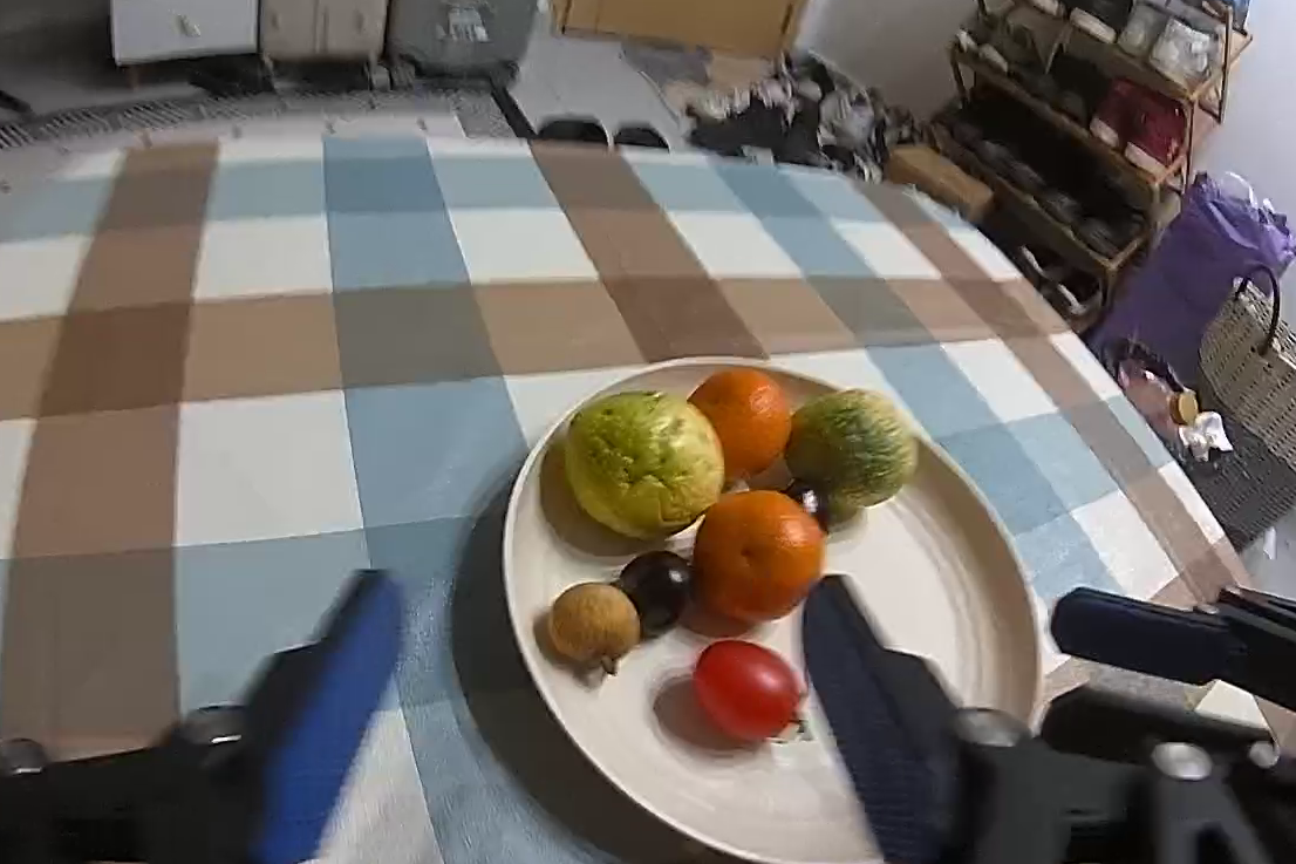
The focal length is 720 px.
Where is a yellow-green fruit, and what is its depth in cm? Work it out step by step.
Pixel: (646, 463)
Edge pixels: (607, 394), (677, 533)
Apparent size = √((677 - 607)² + (533 - 394)²) = 156 px
Physical size ≈ 4.9 cm
Distance from the camera = focal length · physical size / apparent size = 720 · 4.9 / 156 = 22.6 cm
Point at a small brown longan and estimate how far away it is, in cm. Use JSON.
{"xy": [593, 624], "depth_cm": 19.2}
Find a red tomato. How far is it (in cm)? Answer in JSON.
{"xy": [748, 688], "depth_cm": 18.4}
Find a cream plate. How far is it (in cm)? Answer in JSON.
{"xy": [962, 598], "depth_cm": 25.1}
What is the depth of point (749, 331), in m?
0.357
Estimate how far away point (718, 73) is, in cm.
214.7
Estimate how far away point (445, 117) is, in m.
1.463
